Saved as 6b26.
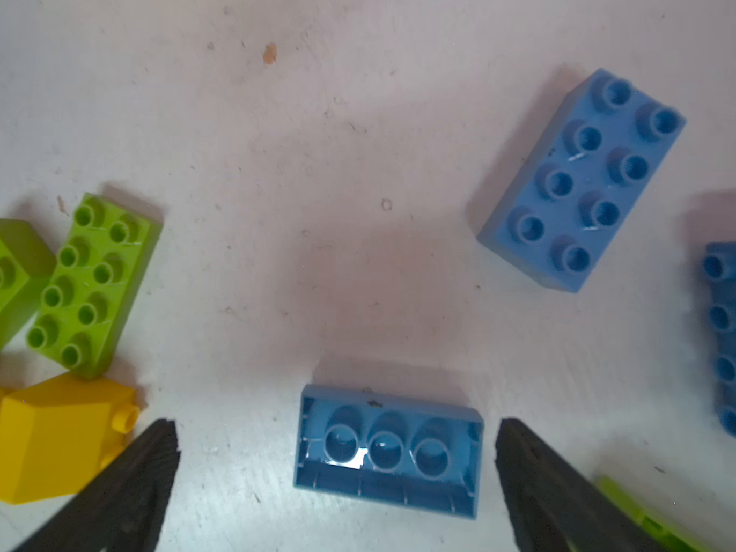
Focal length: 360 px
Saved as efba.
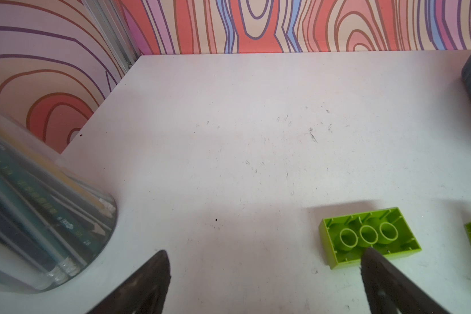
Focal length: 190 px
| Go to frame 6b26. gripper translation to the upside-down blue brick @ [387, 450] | right 2.1 cm, down 3.7 cm and forward 2.1 cm |
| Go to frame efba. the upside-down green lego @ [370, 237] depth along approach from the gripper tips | 4.4 cm |
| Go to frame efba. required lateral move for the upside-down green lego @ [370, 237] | right |
